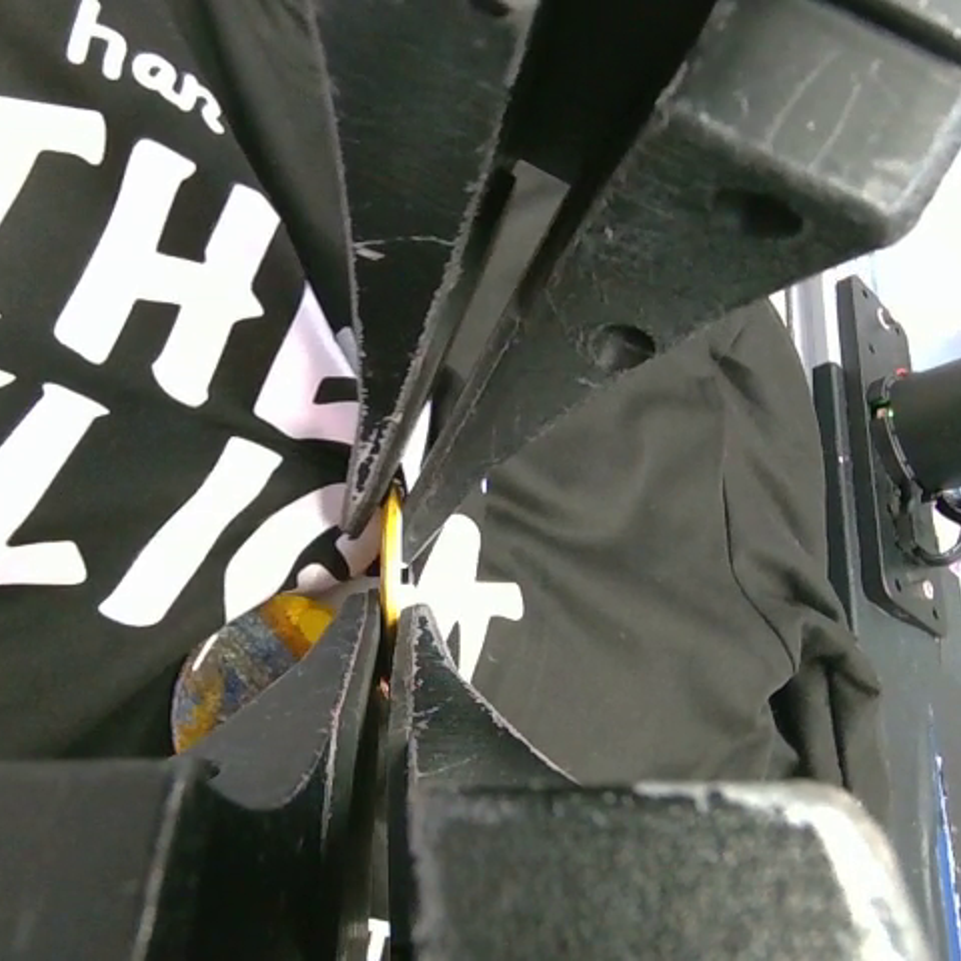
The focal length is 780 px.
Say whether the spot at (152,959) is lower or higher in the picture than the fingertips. lower
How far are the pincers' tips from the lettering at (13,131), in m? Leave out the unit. 0.118
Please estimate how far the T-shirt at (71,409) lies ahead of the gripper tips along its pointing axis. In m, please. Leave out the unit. 0.027
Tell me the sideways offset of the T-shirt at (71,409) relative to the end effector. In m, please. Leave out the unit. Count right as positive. -0.059
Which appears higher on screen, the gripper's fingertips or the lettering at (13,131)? the lettering at (13,131)
